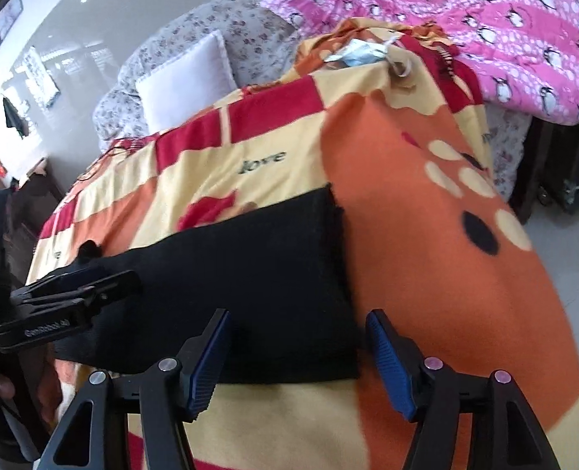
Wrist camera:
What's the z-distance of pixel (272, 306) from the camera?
About 13.0 centimetres
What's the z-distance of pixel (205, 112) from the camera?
About 62.0 centimetres
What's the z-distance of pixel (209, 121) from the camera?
About 31.6 centimetres
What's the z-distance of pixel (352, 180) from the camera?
About 19.4 centimetres
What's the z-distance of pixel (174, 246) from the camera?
About 18.6 centimetres
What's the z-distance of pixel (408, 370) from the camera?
About 6.8 centimetres
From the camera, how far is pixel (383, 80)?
About 26.1 centimetres
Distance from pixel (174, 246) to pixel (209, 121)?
About 21.0 centimetres
